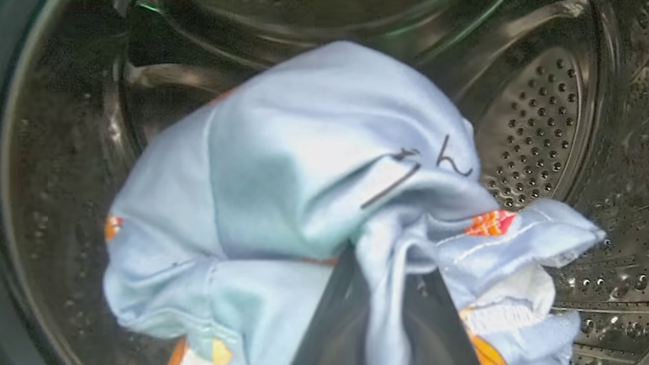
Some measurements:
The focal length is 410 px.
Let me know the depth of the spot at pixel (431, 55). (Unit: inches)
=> 14.9
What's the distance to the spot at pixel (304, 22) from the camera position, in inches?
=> 15.2
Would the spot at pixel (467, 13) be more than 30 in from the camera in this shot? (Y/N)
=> N
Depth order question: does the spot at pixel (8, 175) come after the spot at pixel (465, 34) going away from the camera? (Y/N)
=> N
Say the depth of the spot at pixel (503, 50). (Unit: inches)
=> 14.8
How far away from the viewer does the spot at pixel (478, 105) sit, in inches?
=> 16.1
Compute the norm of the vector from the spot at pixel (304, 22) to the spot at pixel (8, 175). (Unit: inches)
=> 11.2
